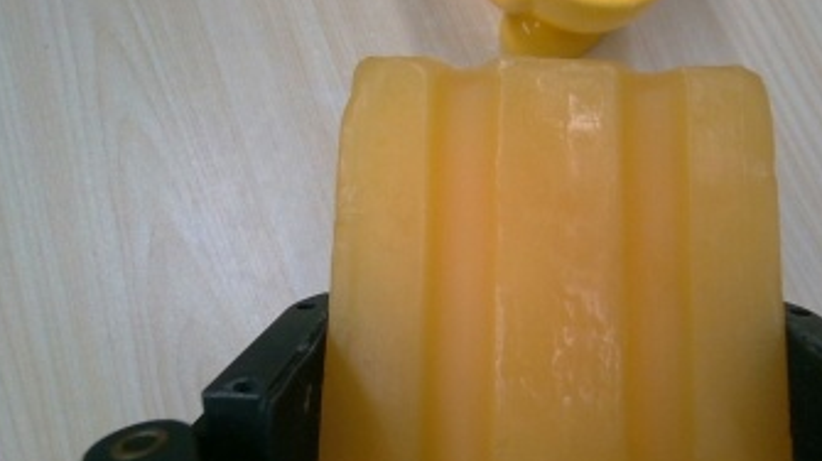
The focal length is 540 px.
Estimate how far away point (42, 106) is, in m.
0.198
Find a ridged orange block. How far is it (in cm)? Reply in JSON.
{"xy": [553, 425], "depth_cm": 7.4}
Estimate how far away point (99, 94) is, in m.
0.199
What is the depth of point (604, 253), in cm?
7.9
